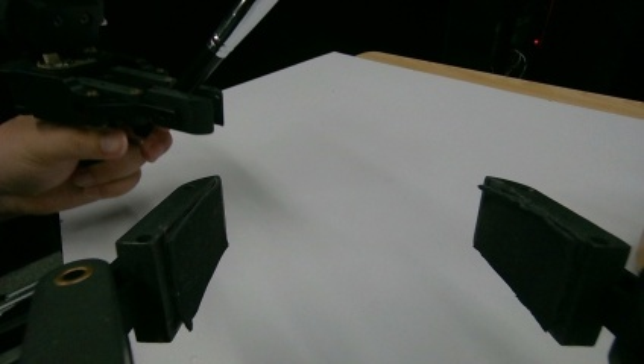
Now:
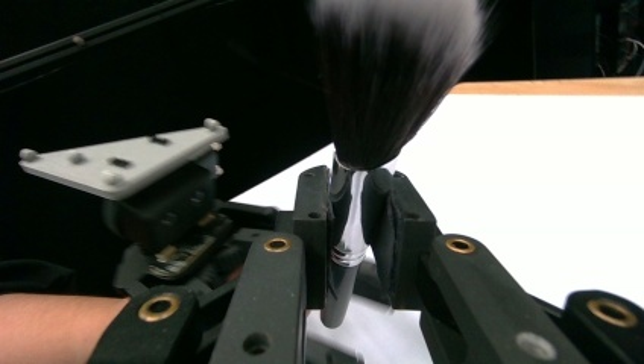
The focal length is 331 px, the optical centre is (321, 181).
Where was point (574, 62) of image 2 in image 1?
[474, 59]
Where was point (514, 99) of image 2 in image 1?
[409, 72]
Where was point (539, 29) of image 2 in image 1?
[454, 21]
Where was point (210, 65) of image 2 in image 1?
out of view
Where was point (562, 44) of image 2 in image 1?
[468, 40]
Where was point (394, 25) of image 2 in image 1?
moved
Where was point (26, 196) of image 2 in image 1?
out of view
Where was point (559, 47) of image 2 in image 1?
[466, 43]
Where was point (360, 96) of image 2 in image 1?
moved
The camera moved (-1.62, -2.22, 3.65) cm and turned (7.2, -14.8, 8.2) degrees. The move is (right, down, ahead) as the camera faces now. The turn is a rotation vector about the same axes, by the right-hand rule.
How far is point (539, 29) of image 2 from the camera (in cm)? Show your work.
Same point in image 1: (454, 21)
Lens distortion: small
With the camera's turn undone = (454, 21) rotated by (-7.2, 14.8, -8.2) degrees = (530, 27)
Disparity in x = 530 - 539 = -9 px, too small to triangulate
Estimated depth ≈ 119.7 cm
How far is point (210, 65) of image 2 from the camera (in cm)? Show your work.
Same point in image 1: out of view, so can't triangulate
Estimated depth ≈ 100.2 cm
